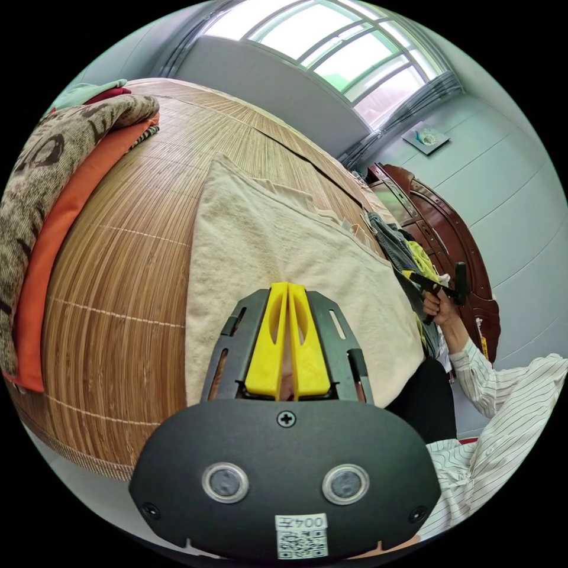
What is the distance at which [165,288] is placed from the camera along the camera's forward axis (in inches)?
4.60

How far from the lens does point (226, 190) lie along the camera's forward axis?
0.184 m

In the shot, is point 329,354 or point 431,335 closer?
point 329,354

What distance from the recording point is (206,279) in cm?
12.6

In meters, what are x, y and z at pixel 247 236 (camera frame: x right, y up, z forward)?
(-0.042, 0.059, 0.179)

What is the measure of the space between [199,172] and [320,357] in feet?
0.928

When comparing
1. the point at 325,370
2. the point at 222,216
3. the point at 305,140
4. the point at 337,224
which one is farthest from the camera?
the point at 305,140

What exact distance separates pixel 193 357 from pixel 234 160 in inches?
14.00

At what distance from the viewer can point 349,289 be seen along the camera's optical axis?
27.8 cm

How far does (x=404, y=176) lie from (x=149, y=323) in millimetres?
2521

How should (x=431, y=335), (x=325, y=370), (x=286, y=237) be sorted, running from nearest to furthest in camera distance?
1. (x=325, y=370)
2. (x=286, y=237)
3. (x=431, y=335)

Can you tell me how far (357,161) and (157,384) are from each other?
292.9cm

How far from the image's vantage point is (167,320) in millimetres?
108

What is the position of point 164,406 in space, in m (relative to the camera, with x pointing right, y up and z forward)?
(-0.083, -0.081, 0.080)

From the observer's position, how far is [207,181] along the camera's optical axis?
6.58 inches

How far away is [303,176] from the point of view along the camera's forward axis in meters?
0.469

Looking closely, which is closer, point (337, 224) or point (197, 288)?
point (197, 288)

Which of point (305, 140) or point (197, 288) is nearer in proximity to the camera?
point (197, 288)

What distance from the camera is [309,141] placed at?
1.146m

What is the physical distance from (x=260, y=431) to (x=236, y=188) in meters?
0.247

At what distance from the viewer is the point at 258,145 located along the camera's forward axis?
388 millimetres

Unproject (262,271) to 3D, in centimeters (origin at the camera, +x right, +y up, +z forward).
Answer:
(-2.3, 1.8, 17.2)

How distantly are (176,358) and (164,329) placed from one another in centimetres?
2.3
